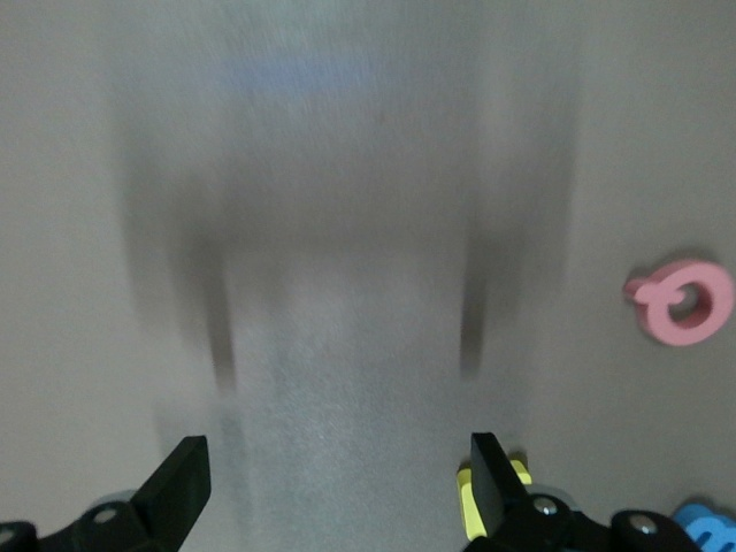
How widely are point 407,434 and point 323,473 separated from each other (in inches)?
1.55

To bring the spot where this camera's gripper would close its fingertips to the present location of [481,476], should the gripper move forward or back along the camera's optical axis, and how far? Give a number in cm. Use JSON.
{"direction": "back", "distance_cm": 2.9}

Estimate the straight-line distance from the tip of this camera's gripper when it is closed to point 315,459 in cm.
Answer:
2.8

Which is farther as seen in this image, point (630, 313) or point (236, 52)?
point (630, 313)

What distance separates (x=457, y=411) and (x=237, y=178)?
0.404ft

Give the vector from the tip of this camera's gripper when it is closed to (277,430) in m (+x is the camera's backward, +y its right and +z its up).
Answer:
(-0.016, -0.027, -0.002)

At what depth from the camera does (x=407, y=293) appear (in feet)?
0.544

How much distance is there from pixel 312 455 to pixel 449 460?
5.8 cm

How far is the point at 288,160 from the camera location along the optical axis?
0.493 feet

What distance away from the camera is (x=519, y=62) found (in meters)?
0.145

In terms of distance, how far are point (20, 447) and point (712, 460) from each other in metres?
0.292

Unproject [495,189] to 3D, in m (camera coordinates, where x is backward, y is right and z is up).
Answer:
(-0.157, 0.044, 0.031)

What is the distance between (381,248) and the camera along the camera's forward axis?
161 millimetres

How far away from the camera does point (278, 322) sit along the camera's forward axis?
0.167 m

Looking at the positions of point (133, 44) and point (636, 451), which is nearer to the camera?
point (133, 44)

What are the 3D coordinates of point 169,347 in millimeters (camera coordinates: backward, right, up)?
(-167, -76, -26)

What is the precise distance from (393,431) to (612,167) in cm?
13.0

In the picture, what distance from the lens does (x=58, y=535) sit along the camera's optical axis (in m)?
0.104

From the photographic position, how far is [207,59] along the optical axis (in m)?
0.140

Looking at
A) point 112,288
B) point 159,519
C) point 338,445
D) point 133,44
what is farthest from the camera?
point 338,445

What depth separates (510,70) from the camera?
14.6 cm

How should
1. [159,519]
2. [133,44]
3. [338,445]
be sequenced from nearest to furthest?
[159,519] < [133,44] < [338,445]

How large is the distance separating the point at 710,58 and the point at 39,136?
0.734ft

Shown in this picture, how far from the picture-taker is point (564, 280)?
0.168 meters

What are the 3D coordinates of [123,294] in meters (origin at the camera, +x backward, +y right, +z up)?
(-0.161, -0.090, -0.006)

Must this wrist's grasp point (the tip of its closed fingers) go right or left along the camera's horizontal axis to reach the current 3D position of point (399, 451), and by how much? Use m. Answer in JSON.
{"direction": "right", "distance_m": 0.023}

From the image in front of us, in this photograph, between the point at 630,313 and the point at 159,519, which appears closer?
the point at 159,519
